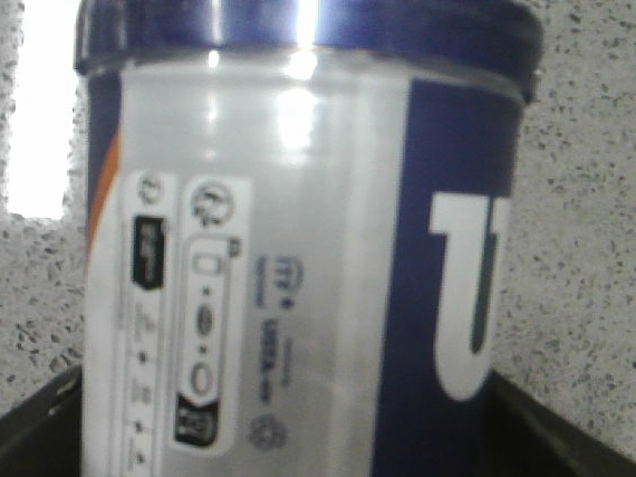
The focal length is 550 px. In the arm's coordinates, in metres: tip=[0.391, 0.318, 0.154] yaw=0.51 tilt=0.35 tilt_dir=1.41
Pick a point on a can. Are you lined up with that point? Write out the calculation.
Can: at (299, 161)
Spot straight below the gripper: (289, 406)
Offset right in the image: about -0.009 m
Offset up in the image: about 0.047 m
Image right, in the arm's axes = (cos(yaw), sin(yaw)) = (cos(0.51), sin(0.51)) = (0.873, 0.488)
Image up, in the arm's axes = (-sin(yaw), cos(yaw)) = (-0.488, 0.873)
Move = offset right * image right + offset up * image up = -0.009 * (0.873, 0.488) + 0.047 * (-0.488, 0.873) = (-0.031, 0.037) m
Target = tip + move = (0.391, 0.318) + (-0.031, 0.037) = (0.360, 0.355) m
Length of the move = sqrt((-0.031)^2 + 0.037^2) = 0.048 m
Lined up (within 0.02 m)? 0.048 >= 0.02, so no
